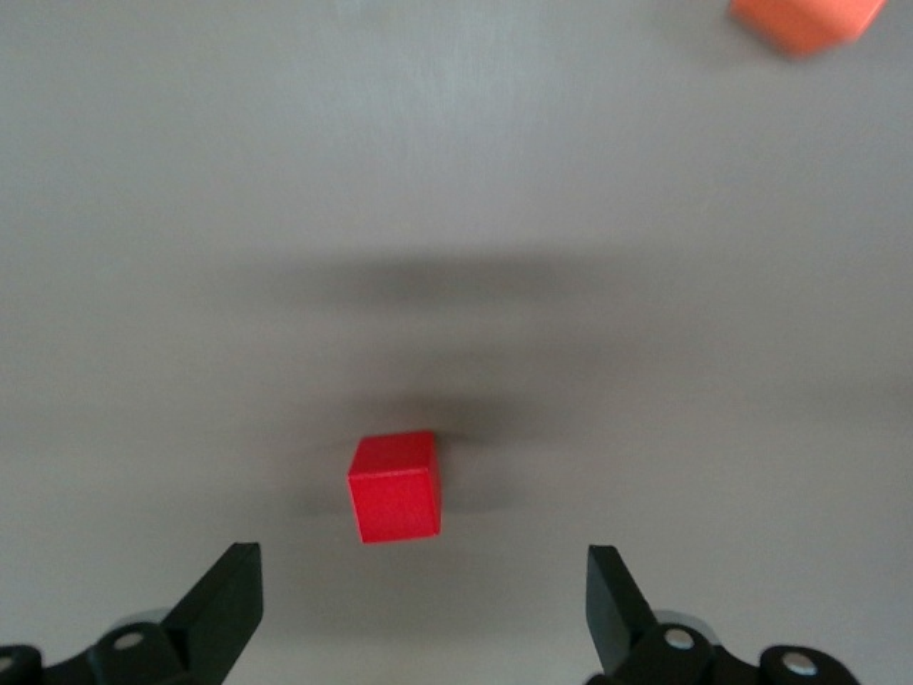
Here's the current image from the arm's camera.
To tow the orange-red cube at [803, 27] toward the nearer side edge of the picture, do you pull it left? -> no
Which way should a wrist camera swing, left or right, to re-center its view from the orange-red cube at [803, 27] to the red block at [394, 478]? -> left
